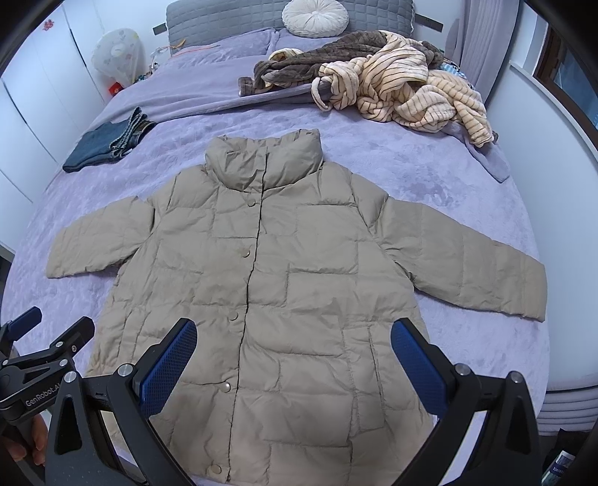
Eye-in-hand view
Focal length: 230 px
Of the two, the point at 379,234 and the point at 216,129, the one nearest the camera is the point at 379,234.
Along the depth axis, the point at 313,131 lies beyond the point at 160,318 by 8 cm.
The point at 374,325 lies at roughly 29 cm from the camera.
The camera is separated from the point at 101,288 by 36 cm.
